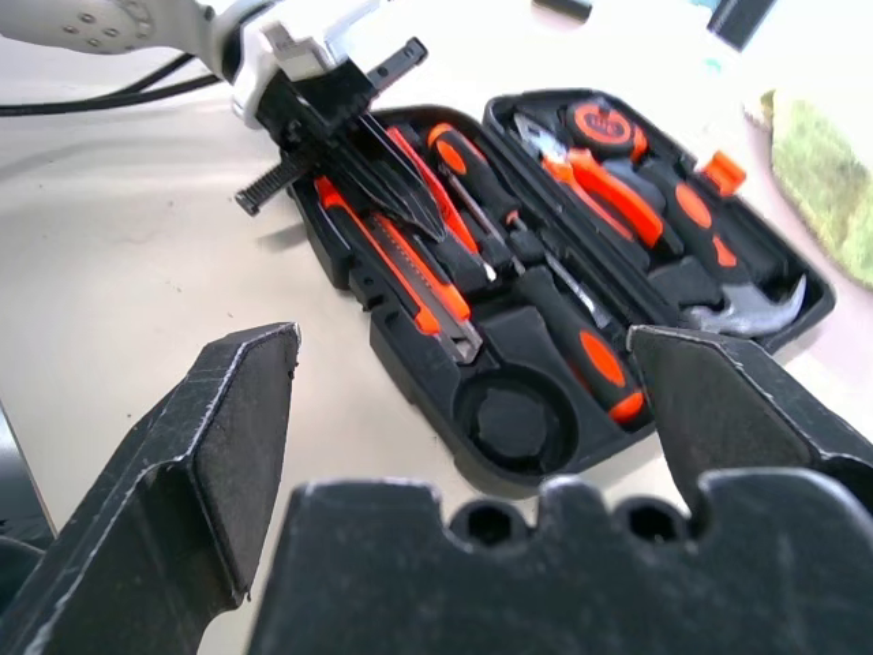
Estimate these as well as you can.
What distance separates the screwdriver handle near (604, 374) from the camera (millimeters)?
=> 260 mm
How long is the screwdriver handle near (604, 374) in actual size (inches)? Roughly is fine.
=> 4 in
